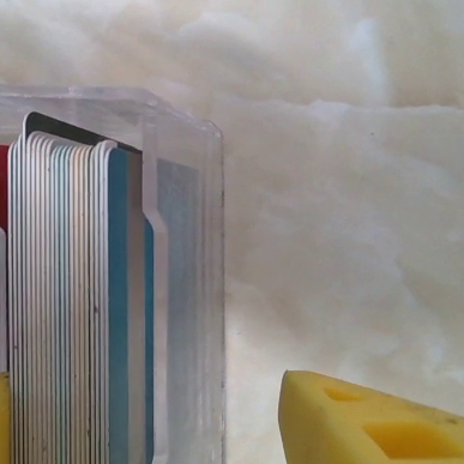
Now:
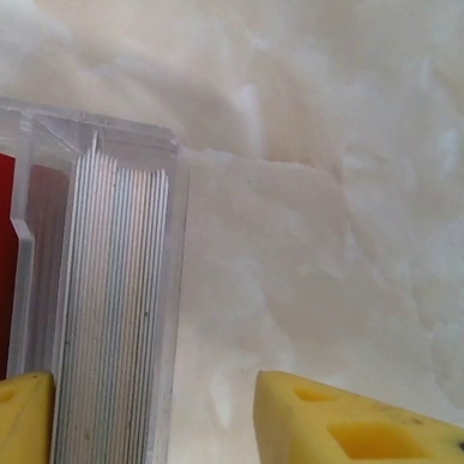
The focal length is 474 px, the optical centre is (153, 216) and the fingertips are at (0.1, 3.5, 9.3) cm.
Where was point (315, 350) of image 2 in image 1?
out of view
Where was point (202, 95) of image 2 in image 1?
[305, 40]
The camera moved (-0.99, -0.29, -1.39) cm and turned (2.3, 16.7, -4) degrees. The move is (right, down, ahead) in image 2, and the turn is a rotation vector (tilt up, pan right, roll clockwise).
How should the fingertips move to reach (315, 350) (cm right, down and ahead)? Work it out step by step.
In image 1: out of view, so can't triangulate
Estimated depth ≈ 16.7 cm
Right of the camera = (x − centre x) × depth / focal length = (315 − 153) × 16.7 / 474 = 5.7 cm
Down from the camera = (y − centre y) × depth / focal length = (350 − 216) × 16.7 / 474 = 4.7 cm
From the fingertips = (right, down, depth) − fingertips = (5.7, 4.7, 16.7) − (0.1, 3.5, 9.3) = (5.6, 1.2, 7.4) cm
Is that point where the fingertips would close? no
